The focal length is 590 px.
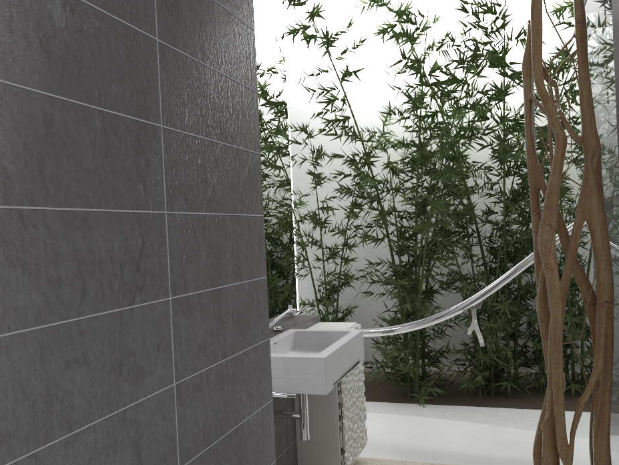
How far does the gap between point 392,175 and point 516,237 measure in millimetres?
1356

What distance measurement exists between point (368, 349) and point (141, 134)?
19.1 ft

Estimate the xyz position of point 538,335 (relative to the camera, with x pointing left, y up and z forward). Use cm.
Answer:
(-208, -94, 538)

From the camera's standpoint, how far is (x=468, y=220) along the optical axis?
214 inches

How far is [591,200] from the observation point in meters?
2.09

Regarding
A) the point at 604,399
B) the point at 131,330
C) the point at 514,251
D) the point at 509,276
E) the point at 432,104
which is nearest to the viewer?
the point at 131,330

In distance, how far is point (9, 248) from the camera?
2.05ft

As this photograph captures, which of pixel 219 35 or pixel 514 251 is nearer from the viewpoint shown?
pixel 219 35

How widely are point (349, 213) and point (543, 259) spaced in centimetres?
352

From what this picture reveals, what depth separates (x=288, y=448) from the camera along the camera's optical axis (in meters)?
2.97

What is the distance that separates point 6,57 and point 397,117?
19.4ft

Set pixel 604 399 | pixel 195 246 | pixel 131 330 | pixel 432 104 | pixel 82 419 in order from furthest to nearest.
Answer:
pixel 432 104 > pixel 604 399 > pixel 195 246 > pixel 131 330 > pixel 82 419

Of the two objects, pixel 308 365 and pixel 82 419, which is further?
pixel 308 365

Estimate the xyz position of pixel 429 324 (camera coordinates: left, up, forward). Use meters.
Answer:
(-0.78, -0.60, 3.84)

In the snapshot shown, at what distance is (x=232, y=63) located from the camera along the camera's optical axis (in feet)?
3.83

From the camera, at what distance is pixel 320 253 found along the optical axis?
6.61m

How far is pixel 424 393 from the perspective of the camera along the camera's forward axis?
512 cm

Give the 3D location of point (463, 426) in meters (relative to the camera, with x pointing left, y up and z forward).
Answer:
(-1.03, -1.30, 3.95)

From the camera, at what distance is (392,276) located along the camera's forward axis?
5892 mm

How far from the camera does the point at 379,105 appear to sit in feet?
20.9

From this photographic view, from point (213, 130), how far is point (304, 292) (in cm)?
567

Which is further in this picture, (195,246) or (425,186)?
(425,186)

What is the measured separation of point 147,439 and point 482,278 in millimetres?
4957
